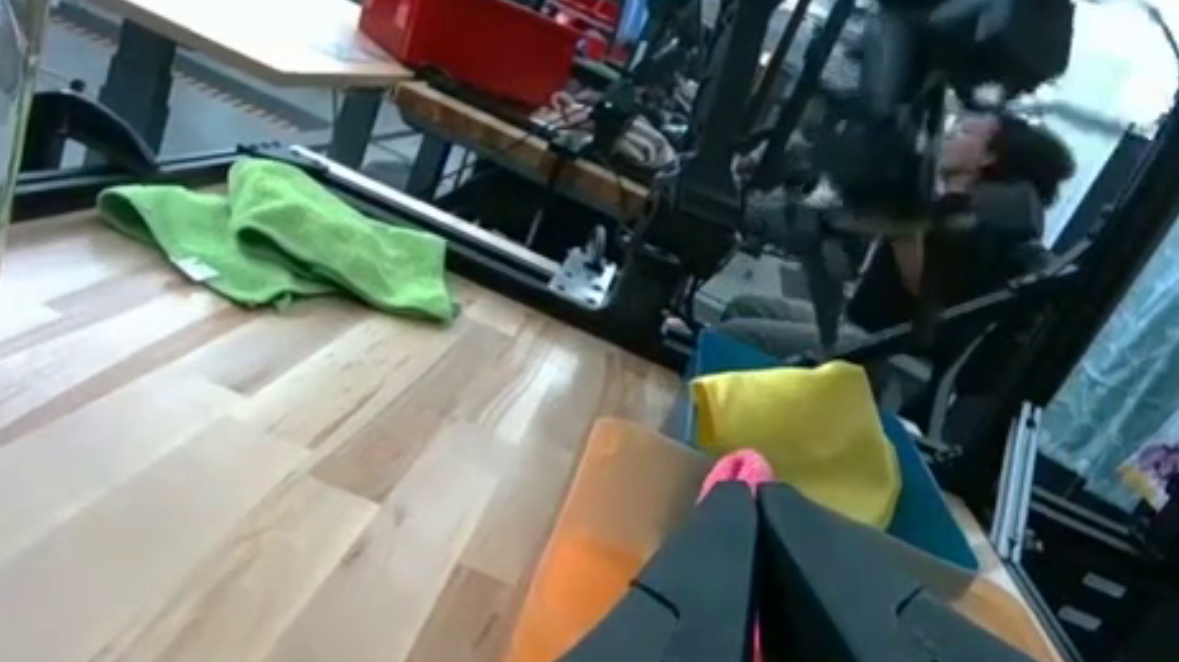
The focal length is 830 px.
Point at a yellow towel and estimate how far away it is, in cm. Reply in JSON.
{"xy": [795, 413], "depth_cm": 53.5}
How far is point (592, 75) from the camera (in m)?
2.015
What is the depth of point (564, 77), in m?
2.000
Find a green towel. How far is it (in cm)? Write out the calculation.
Position in the image: (268, 243)
Edges: (106, 220), (444, 247)
Apparent size = √((444 − 106)² + (247 − 220)²) = 339 px
Real size ≈ 24.0 cm
Distance = focal length × real size ÷ apparent size = 830 × 24.0 ÷ 339 = 58.8 cm
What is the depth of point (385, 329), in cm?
56.9
